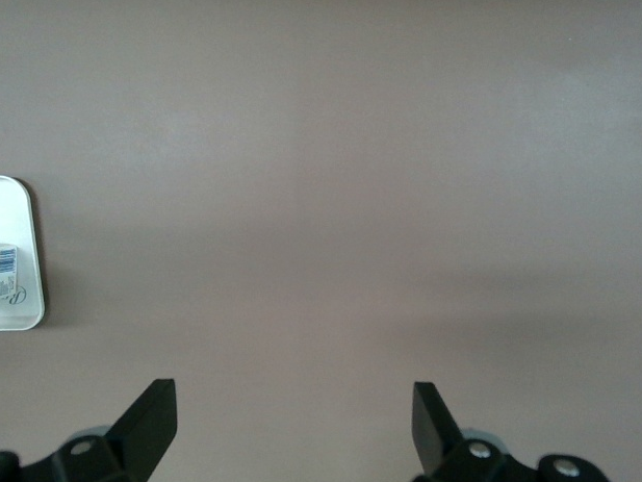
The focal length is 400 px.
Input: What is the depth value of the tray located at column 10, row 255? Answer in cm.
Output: 56.4 cm.
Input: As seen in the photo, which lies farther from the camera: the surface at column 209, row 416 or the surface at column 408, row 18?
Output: The surface at column 209, row 416.
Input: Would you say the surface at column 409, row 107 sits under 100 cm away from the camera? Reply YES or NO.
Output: YES.
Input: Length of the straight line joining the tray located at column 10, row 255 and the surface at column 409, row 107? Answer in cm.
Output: 58.7 cm.
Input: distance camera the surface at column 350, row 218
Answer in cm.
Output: 55.2 cm.
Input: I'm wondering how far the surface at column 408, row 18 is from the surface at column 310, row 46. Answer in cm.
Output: 13.0 cm.
